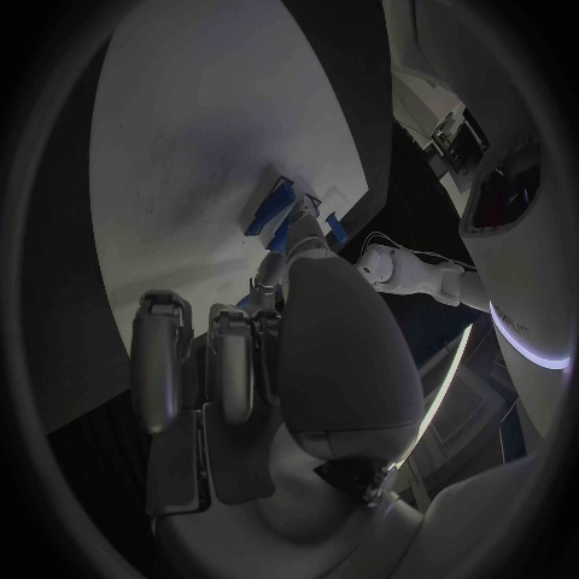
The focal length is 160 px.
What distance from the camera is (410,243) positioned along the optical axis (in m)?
1.108

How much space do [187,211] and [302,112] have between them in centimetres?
10.0

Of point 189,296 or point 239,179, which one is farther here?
point 189,296

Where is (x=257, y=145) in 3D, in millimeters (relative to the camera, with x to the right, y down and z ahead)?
(-20, -79, 94)

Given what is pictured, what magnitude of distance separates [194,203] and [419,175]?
1556 mm

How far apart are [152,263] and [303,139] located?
14.7 centimetres

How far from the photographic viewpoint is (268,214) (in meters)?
0.132

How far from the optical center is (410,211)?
41.37 inches

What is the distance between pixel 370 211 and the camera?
0.514 meters

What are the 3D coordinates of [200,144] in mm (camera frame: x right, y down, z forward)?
(-48, -65, 69)

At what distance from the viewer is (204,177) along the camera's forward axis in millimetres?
88

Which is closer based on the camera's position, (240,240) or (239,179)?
(239,179)

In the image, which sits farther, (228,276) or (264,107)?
(228,276)

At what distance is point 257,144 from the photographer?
93 millimetres

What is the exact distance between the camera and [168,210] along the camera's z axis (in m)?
0.085

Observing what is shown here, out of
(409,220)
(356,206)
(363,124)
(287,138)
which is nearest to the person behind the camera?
(287,138)

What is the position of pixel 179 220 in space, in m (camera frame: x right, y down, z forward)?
(-0.076, -0.039, 0.096)

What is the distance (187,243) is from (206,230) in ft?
0.061

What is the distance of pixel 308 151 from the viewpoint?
0.126 metres

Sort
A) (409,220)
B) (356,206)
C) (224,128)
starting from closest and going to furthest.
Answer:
(224,128) → (356,206) → (409,220)

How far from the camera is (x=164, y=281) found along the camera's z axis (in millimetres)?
127

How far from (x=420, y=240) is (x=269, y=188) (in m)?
1.483

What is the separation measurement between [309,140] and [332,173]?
2.79 inches
